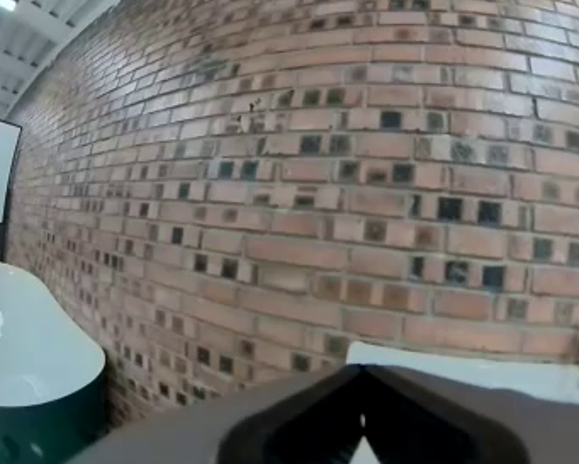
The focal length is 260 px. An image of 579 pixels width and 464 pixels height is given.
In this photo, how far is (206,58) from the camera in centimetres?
74.5

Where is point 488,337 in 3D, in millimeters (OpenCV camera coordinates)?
(359, 200, 360)

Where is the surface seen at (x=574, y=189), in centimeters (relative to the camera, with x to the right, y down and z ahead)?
(53.5, -9.1, 29.8)

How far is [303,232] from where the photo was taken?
54.1 centimetres

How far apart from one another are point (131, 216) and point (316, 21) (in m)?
0.80

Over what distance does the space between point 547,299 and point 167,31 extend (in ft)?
4.88

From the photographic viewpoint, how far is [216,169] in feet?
2.17

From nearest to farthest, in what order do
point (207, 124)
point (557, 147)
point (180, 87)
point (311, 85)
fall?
point (557, 147), point (311, 85), point (207, 124), point (180, 87)

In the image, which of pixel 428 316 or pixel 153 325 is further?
pixel 153 325

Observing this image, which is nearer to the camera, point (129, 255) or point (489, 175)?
point (489, 175)

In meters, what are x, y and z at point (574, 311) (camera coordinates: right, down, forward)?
(0.525, 0.154, 0.282)

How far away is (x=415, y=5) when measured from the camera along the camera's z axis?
1.543ft

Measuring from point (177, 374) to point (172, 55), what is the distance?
1.06 metres

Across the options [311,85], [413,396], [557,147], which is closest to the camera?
[413,396]

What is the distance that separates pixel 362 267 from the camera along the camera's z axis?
0.48 meters

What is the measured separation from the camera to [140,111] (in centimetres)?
86.5

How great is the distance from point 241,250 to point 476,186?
0.52 m

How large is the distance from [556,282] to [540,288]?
1.37 inches

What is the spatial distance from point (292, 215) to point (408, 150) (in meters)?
0.28

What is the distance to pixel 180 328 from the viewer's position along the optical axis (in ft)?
2.23

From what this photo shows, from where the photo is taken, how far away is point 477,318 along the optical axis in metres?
0.37

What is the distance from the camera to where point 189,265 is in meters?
0.68

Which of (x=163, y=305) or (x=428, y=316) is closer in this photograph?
(x=428, y=316)
